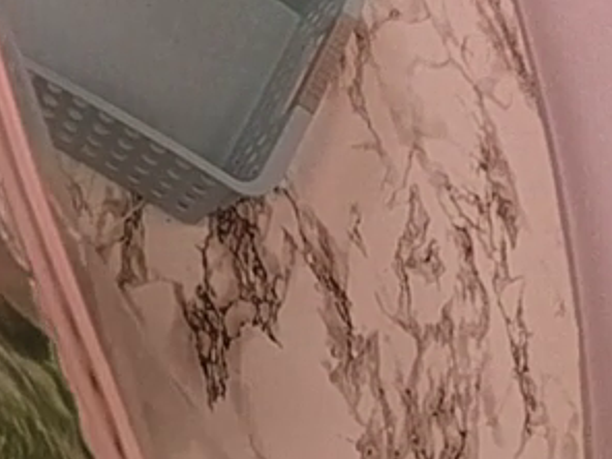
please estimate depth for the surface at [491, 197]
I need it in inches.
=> 21.6 inches
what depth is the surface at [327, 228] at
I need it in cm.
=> 46.4 centimetres
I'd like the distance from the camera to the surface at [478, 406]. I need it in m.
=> 0.486 metres
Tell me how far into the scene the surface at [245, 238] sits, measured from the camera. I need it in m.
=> 0.432 metres
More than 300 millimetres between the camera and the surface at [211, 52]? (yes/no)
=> yes
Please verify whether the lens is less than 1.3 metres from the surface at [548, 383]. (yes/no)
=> yes
